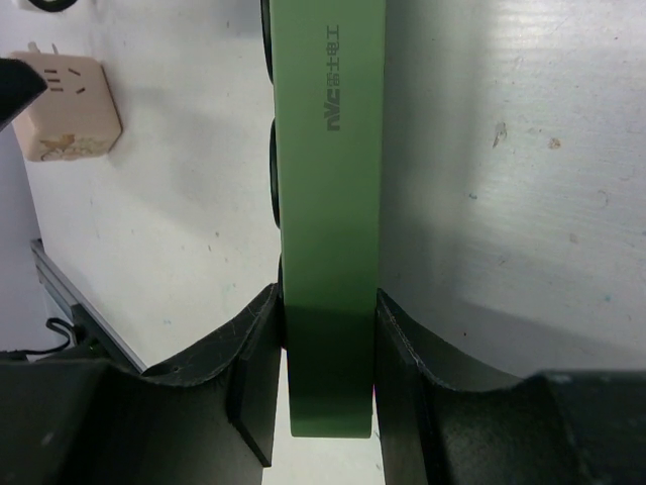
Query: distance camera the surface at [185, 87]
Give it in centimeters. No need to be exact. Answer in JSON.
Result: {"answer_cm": 22}
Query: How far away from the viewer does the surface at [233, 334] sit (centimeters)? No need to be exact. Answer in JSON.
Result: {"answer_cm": 10}
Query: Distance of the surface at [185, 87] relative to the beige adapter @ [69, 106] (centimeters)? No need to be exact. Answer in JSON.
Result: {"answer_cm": 11}
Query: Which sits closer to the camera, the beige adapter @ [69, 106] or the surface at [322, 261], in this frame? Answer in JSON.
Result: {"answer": "surface at [322, 261]"}
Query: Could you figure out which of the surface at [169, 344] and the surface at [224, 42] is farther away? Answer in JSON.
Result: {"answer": "surface at [169, 344]"}
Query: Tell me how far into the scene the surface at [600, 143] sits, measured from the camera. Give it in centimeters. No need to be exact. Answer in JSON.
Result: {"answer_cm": 10}
